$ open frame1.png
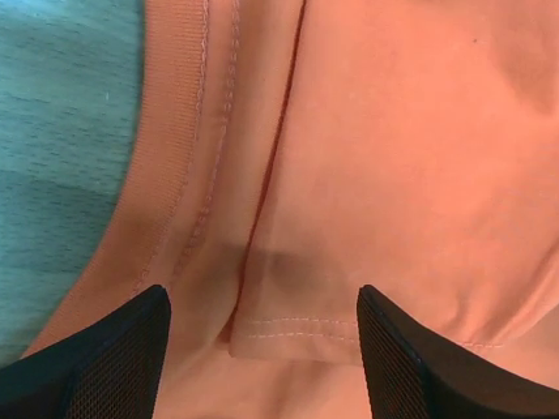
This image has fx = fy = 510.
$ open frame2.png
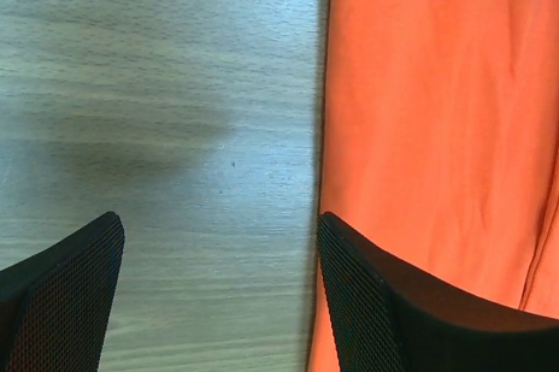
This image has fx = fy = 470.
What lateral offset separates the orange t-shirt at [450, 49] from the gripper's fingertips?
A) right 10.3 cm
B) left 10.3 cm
A
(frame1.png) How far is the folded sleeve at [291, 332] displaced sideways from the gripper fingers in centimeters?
right 0.9 cm
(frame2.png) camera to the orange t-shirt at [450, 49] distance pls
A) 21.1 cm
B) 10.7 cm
A
